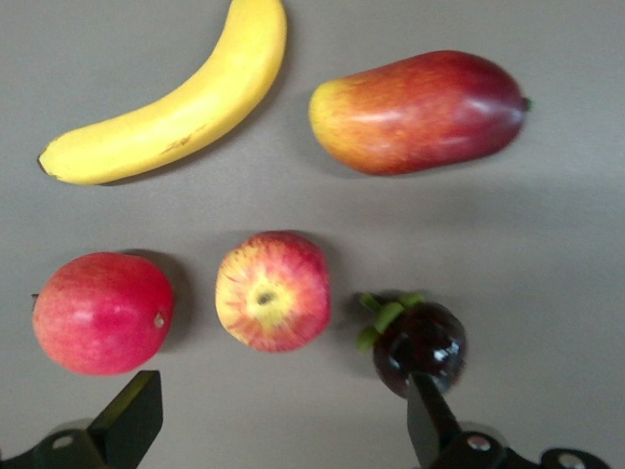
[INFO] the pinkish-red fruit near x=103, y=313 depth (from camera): 0.23m
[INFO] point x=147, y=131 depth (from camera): 0.25m
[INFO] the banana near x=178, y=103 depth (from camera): 0.24m
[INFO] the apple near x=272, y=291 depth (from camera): 0.23m
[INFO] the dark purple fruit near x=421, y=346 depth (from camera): 0.24m
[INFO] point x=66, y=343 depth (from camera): 0.23m
